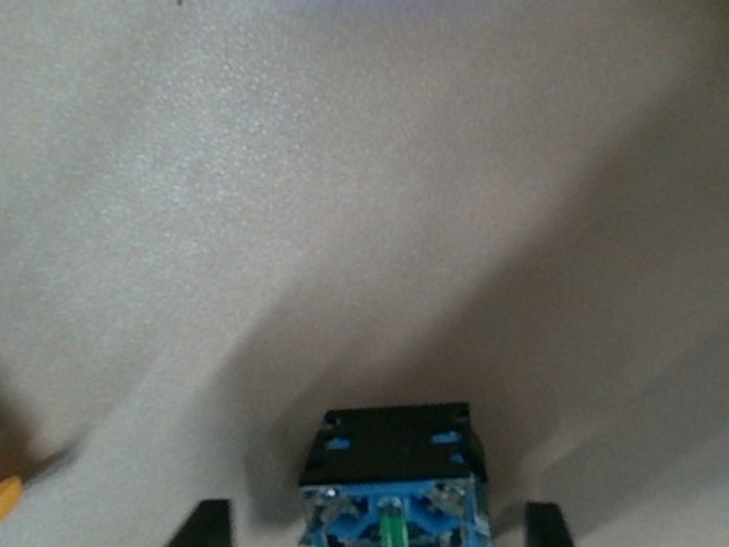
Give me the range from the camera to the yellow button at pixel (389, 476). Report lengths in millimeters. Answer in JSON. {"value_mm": 127}
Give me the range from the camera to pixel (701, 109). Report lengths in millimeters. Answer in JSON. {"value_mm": 123}
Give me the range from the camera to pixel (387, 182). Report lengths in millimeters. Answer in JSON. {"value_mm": 137}
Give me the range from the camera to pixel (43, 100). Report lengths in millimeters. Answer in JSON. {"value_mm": 142}
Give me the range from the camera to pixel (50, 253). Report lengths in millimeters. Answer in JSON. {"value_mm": 153}
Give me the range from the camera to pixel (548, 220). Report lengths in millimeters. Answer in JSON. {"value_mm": 135}
